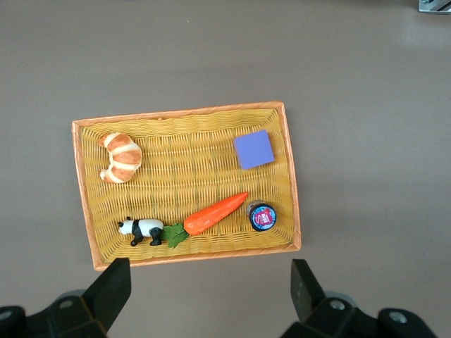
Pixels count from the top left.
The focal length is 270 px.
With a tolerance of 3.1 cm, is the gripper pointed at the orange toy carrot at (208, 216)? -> Nope
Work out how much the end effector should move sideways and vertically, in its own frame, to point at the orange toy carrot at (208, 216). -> 2.8 cm left, then 5.8 cm down
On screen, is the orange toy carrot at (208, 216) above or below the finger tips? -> Above
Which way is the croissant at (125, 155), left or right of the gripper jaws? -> Left
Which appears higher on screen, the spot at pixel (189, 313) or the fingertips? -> The fingertips
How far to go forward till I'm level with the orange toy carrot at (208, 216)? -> 37.2 cm
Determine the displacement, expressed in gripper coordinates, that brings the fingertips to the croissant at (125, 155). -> 18.2 cm left, then 6.3 cm up, then 35.6 cm forward
